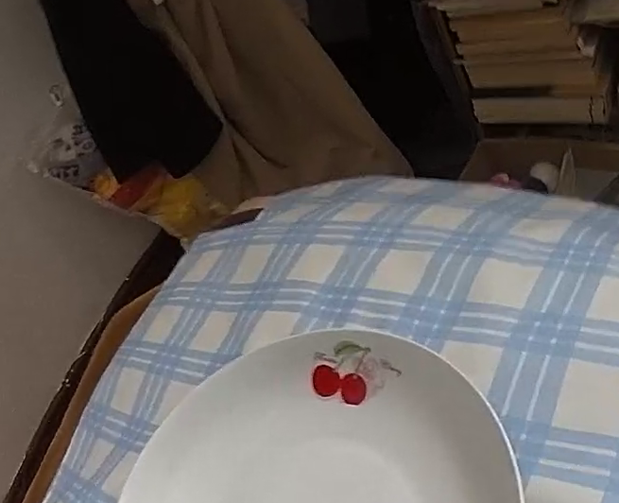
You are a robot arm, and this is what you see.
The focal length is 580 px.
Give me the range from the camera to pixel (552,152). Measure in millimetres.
812 millimetres
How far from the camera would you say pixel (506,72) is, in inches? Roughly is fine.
31 inches
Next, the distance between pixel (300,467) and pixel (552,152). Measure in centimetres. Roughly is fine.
71 centimetres
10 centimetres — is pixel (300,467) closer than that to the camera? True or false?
false
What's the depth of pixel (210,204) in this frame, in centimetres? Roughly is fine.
100 centimetres
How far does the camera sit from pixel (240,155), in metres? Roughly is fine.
0.96 metres
